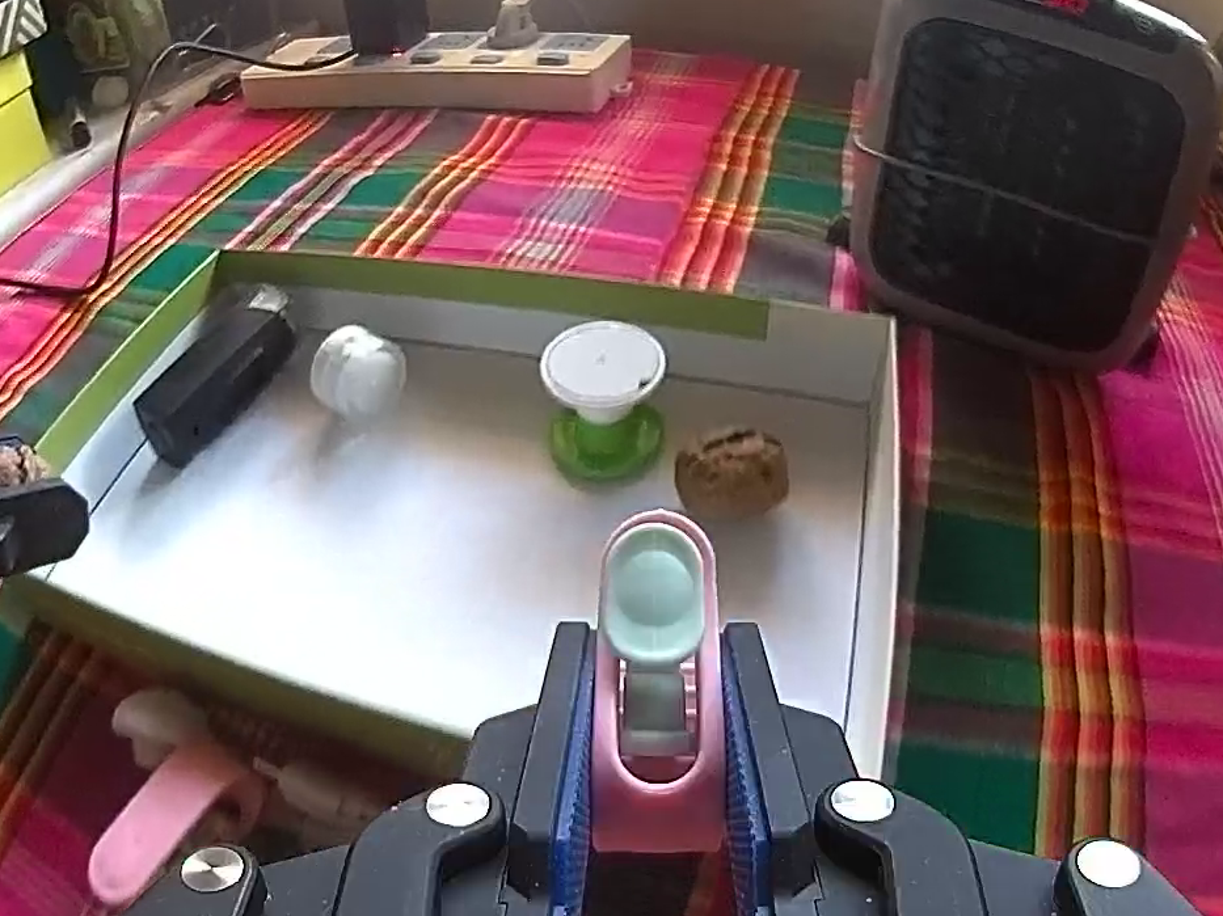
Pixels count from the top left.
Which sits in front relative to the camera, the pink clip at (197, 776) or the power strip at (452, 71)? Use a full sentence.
Between the pink clip at (197, 776) and the power strip at (452, 71), the one that comes first in depth is the pink clip.

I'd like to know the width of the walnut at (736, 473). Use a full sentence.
The real width of the walnut at (736, 473) is roughly 0.029 meters.

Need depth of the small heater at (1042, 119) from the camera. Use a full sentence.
From the lens, the small heater at (1042, 119) is about 0.210 meters away.

